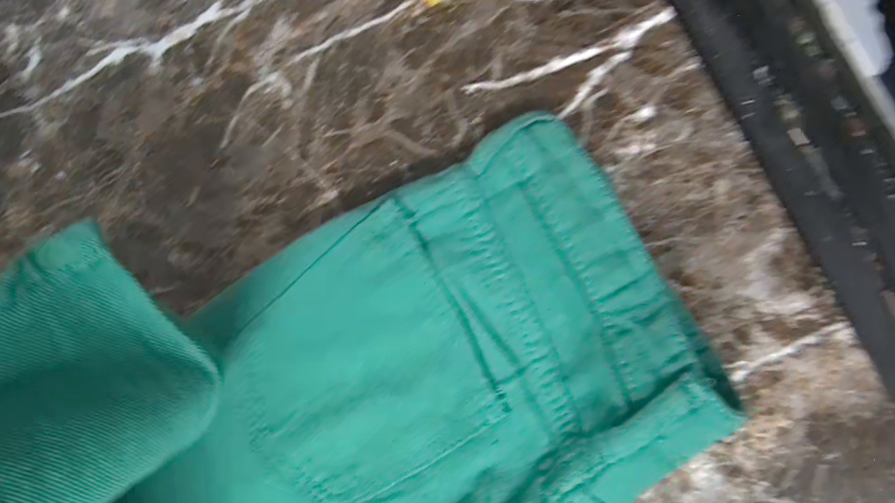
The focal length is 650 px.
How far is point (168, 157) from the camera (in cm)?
42.1
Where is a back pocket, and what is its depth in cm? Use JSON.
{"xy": [373, 383], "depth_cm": 35.9}
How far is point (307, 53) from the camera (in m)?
0.400
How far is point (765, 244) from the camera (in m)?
0.324
